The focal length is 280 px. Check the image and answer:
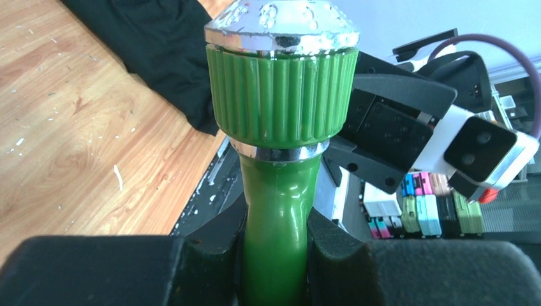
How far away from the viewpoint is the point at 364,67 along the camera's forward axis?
20.5cm

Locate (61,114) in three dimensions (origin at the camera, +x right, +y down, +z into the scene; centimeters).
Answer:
(-25.0, -4.8, 31.7)

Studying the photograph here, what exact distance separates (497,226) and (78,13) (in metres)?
4.522

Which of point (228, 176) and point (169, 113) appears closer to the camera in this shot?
point (169, 113)

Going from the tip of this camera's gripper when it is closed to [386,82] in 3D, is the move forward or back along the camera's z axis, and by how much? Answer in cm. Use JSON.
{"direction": "forward", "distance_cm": 3.6}

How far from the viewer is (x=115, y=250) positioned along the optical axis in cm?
3.3

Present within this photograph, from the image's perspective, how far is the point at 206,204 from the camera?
18.87 inches

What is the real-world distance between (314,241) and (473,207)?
420.1cm

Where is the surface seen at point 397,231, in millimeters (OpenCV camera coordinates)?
(1697, 1050, 3819)

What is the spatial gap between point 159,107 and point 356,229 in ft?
11.313

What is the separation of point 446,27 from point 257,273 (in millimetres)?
817

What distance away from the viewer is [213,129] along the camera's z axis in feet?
1.621

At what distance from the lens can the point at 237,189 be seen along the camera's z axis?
0.550 meters

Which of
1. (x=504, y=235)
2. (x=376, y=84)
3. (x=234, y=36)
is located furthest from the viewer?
(x=504, y=235)

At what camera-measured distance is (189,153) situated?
0.466 meters

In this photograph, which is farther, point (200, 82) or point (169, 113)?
point (200, 82)

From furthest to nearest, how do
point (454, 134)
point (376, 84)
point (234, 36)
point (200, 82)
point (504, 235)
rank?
1. point (504, 235)
2. point (200, 82)
3. point (454, 134)
4. point (376, 84)
5. point (234, 36)

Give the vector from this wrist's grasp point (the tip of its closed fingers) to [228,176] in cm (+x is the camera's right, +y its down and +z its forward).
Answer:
(-9.0, 2.2, 38.7)

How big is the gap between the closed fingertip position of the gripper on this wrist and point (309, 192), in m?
0.065

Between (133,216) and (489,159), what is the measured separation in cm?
39.3

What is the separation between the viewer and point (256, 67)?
6.6 cm

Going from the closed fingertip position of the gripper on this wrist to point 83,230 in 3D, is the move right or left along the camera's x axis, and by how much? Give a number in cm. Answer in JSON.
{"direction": "left", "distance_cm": 22.2}

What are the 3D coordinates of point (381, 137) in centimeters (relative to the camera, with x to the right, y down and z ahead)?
(8.5, -1.5, 22.2)

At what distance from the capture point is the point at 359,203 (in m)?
3.732

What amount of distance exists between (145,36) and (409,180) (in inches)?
163.15

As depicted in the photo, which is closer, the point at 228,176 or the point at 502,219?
the point at 228,176

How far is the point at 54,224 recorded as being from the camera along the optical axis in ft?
0.968
